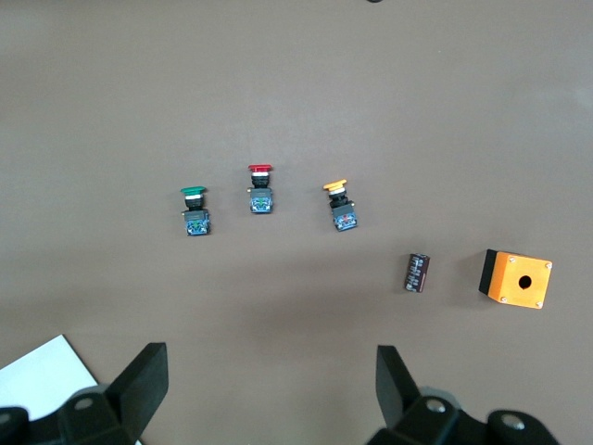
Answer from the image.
Q: Is the point at (x=70, y=306) out past 0.5 m from the camera? Write 1 for yes and 0 for no.
A: 1
Q: Range to the point at (x=117, y=382)?
A: approx. 0.119 m
Q: How far is the point at (x=171, y=272) away from the point at (x=70, y=306)?
A: approx. 0.192 m
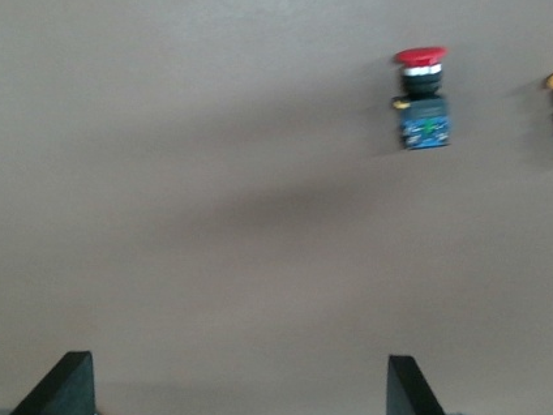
Q: Is the point at (x=461, y=306) out past 0.33 m from the camera? Write 1 for yes and 0 for no.
A: 1
Q: Range to the point at (x=265, y=303)?
A: approx. 0.484 m
Q: How far is the point at (x=16, y=384) away from the point at (x=278, y=137)?
A: approx. 0.370 m
